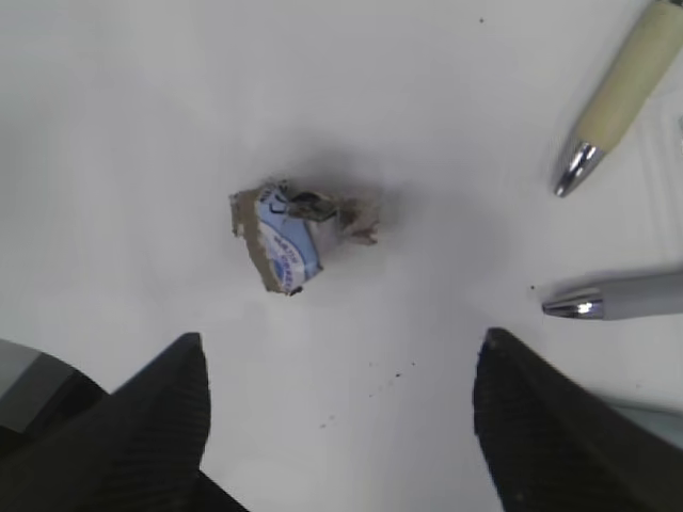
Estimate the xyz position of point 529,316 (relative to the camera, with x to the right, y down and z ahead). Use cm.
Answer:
(6.0, 2.6, 16.9)

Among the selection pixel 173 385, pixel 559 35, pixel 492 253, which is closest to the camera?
pixel 173 385

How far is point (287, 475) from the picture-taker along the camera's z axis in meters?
0.200

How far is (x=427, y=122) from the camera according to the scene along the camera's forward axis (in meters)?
0.152

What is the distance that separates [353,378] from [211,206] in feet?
0.251

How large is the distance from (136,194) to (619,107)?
0.144 m

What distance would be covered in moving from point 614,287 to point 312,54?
0.367ft

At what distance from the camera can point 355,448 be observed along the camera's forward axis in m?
0.193

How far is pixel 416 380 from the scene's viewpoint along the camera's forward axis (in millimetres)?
181

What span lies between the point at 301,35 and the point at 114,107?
0.061 m

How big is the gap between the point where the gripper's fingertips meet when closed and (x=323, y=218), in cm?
3.5

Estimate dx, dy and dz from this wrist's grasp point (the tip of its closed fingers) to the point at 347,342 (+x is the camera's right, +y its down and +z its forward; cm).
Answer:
(0.3, 1.1, 5.7)

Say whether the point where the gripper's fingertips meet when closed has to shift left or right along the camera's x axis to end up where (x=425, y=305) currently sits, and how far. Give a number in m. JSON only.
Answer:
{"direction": "right", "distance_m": 0.028}

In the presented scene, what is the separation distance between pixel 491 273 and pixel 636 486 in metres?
0.105

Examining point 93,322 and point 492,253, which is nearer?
point 492,253

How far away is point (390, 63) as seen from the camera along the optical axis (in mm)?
149

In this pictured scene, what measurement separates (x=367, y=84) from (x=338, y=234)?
0.044 m

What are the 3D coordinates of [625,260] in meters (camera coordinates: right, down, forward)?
(0.085, 0.008, 0.159)

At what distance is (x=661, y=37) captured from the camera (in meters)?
0.133

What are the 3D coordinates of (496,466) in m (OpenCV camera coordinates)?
(0.031, 0.047, 0.106)

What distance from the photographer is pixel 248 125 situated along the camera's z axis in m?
0.158

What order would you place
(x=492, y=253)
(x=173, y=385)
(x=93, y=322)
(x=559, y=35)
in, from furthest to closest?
(x=93, y=322)
(x=492, y=253)
(x=559, y=35)
(x=173, y=385)

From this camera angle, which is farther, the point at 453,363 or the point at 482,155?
the point at 453,363

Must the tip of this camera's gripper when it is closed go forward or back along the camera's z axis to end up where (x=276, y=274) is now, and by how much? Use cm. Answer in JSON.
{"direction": "forward", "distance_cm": 2.5}

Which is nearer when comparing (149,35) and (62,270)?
(149,35)

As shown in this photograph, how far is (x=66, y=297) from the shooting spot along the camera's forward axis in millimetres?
183

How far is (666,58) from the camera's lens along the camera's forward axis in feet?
0.443
